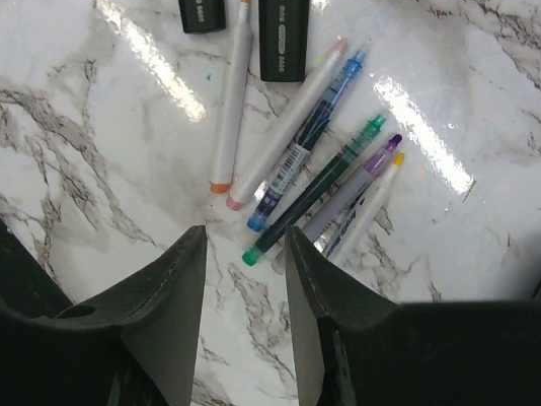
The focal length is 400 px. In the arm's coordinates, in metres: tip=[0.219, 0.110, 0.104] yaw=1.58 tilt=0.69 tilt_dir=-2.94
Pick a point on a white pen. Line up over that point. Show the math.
White pen: at (230, 114)
Where the gripper would land: (272, 190)
Offset right in the image ≈ -0.024 m
Offset up in the image ≈ 0.042 m
Image right, in the arm's axes = (cos(yaw), sin(yaw)) = (cos(1.58), sin(1.58)) = (-0.009, 1.000)
Image up, in the arm's axes = (-sin(yaw), cos(yaw)) = (-1.000, -0.009)
Move = offset right × image right + offset up × image up = -0.024 × (-0.009, 1.000) + 0.042 × (-1.000, -0.009) = (-0.042, -0.024) m
Target = tip + move = (0.219, 0.110) + (-0.042, -0.024) = (0.177, 0.086) m
Length of the move = √((-0.042)² + (-0.024)²) = 0.048 m
Lined up before the move (within 0.02 m)? 0.048 ≥ 0.02, so no
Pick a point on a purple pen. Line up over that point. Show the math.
Purple pen: at (365, 175)
Where the gripper would land: (272, 190)
Offset right in the image ≈ 0.051 m
Offset up in the image ≈ 0.010 m
Image right, in the arm's axes = (cos(yaw), sin(yaw)) = (cos(1.58), sin(1.58)) = (-0.009, 1.000)
Image up, in the arm's axes = (-sin(yaw), cos(yaw)) = (-1.000, -0.009)
Move = offset right × image right + offset up × image up = 0.051 × (-0.009, 1.000) + 0.010 × (-1.000, -0.009) = (-0.010, 0.051) m
Target = tip + move = (0.219, 0.110) + (-0.010, 0.051) = (0.209, 0.161) m
Length of the move = √((-0.010)² + 0.051²) = 0.052 m
Lined up before the move (within 0.02 m)? 0.052 ≥ 0.02, so no
